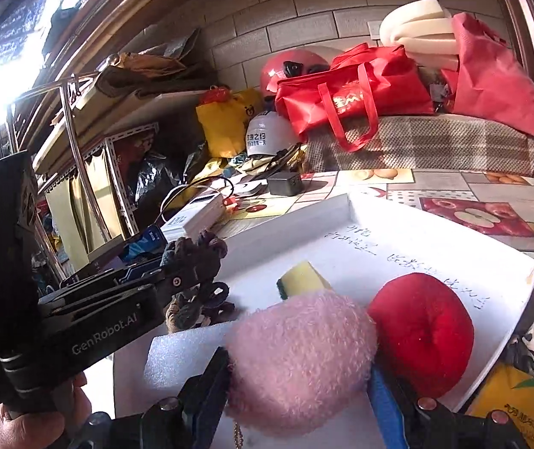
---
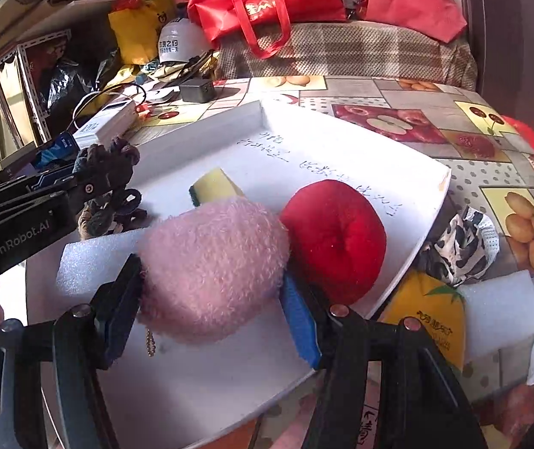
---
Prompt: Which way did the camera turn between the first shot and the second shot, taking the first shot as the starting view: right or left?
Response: Right

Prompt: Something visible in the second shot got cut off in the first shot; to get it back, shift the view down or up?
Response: Down

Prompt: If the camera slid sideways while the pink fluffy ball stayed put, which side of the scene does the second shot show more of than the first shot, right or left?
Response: Right

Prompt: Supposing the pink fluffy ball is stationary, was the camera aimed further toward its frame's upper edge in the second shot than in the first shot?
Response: No

